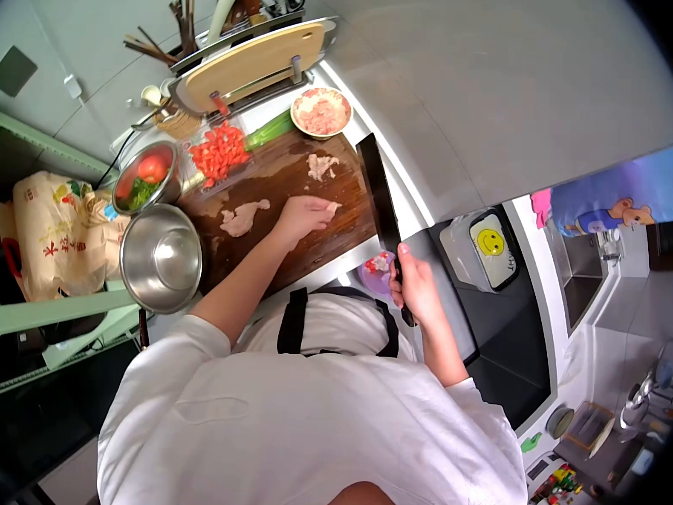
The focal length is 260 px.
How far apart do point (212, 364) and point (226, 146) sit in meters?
0.45

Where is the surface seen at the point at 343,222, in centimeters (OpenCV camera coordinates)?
(1.4, -6.0, 52.9)

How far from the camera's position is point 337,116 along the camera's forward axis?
496mm

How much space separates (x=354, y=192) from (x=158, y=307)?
18.25 inches

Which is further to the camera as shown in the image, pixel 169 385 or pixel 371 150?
pixel 371 150

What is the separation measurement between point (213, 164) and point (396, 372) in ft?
1.67

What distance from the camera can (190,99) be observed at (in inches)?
14.39

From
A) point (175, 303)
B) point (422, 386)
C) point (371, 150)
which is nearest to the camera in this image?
point (422, 386)

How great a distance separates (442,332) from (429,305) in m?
0.05

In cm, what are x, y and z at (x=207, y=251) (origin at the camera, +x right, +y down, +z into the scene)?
(-26.4, -0.1, 49.5)

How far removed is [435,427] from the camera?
185mm

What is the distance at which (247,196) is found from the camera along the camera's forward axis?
1.669 ft

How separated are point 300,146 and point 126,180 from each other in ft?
1.36

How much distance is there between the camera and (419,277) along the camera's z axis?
13.93 inches

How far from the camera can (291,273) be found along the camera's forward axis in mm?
516

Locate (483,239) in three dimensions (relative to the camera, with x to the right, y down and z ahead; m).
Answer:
(0.506, -0.043, 0.797)

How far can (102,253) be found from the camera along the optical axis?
402 millimetres

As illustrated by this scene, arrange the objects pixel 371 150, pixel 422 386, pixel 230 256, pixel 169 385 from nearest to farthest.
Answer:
pixel 169 385, pixel 422 386, pixel 371 150, pixel 230 256

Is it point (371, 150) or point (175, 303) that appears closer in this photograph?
point (371, 150)

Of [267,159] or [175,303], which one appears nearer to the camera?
[175,303]

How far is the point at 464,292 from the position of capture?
122.6 cm

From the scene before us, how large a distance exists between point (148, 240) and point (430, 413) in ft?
1.80

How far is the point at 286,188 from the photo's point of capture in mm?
522
